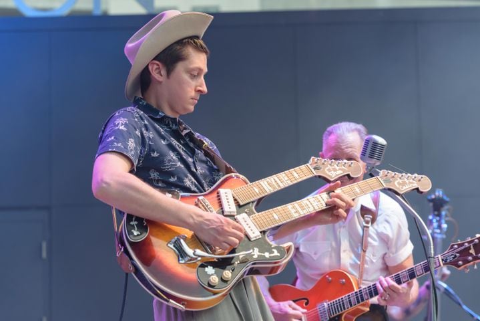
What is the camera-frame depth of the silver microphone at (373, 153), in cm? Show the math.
Edge pixels: (378, 135), (367, 172)
Real span parallel to the image plane ≈ 13.8 cm
Span in the image = √((378 − 367)² + (172 − 135)²) = 39 px
Focal length ≈ 1260 px
Distance from the camera = focal length × real span / span in the image = 1260 × 13.8 / 39 = 445.8 cm
